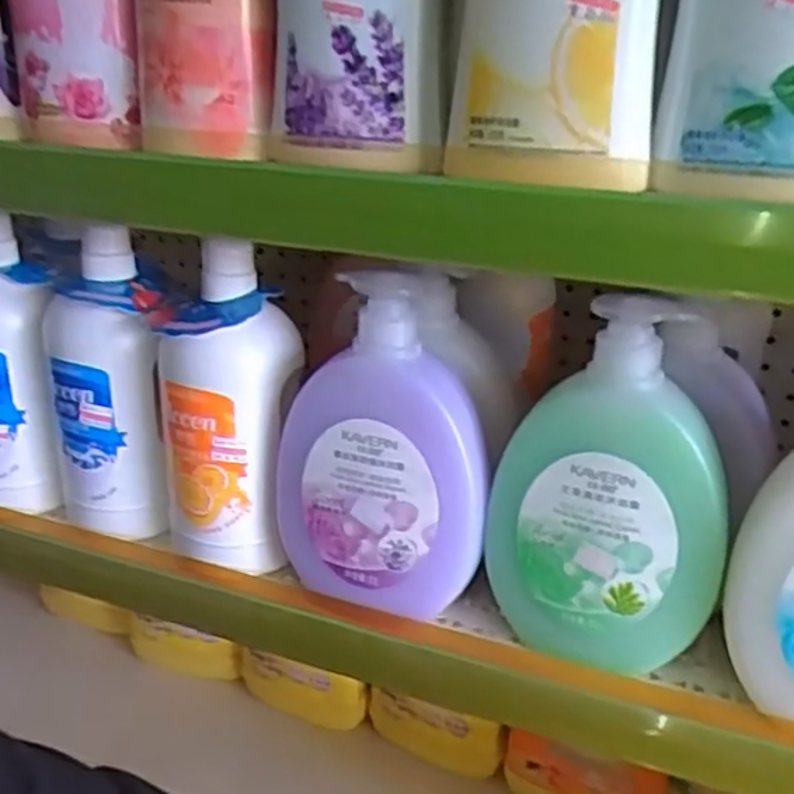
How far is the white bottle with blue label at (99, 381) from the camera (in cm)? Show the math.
Opposite edges: (99, 223), (108, 535)
Real span ≈ 22.0 cm
Span in pixels = √((108 − 99)² + (535 − 223)²) = 312 px
Focal length ≈ 830 px
Depth = focal length × real span / span in pixels = 830 × 22.0 / 312 = 58.5 cm
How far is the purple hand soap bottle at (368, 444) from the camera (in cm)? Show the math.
Opposite edges: (406, 273), (370, 608)
Real span ≈ 21.5 cm
Span in pixels = √((406 − 370)² + (608 − 273)²) = 337 px
Depth = focal length × real span / span in pixels = 830 × 21.5 / 337 = 53.0 cm
